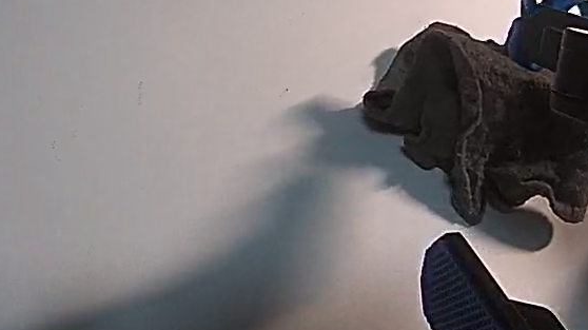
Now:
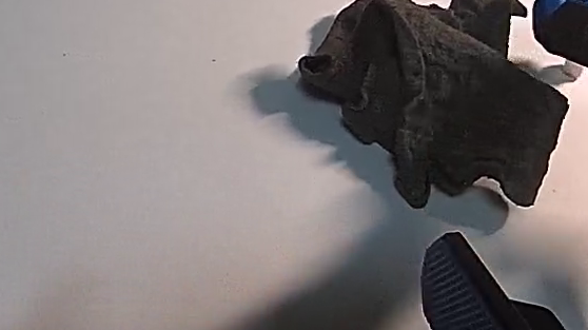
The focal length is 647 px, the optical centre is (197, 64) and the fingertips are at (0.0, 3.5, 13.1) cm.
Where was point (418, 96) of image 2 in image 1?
[475, 122]
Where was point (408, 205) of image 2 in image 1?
[464, 222]
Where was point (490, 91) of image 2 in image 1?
[542, 116]
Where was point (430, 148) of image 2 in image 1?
[485, 169]
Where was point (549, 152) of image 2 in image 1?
out of view
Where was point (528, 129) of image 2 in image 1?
[577, 152]
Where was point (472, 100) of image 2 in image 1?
[525, 123]
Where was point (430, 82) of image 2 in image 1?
[486, 108]
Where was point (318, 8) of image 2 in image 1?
[370, 38]
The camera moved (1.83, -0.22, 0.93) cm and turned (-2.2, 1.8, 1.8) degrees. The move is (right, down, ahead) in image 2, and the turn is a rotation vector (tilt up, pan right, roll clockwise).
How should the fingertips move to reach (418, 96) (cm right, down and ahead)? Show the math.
Match in image 1: (475, 122)
Lens distortion: too large to triangulate
Depth ≈ 20.0 cm
Right of the camera ≈ 7.1 cm
Down from the camera ≈ 1.0 cm
From the fingertips = (right, down, depth) - fingertips = (7.1, 1.0, 20.0) - (0.0, 3.5, 13.1) = (7.1, -2.5, 6.9) cm
Would the fingertips close on that exact spot? no
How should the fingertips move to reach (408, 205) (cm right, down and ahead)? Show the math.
Match in image 1: (464, 222)
Lens distortion: too large to triangulate
Depth ≈ 20.6 cm
Right of the camera ≈ 7.1 cm
Down from the camera ≈ 4.7 cm
From the fingertips = (right, down, depth) - fingertips = (7.1, 4.7, 20.6) - (0.0, 3.5, 13.1) = (7.1, 1.2, 7.5) cm
Would the fingertips close on that exact spot? no
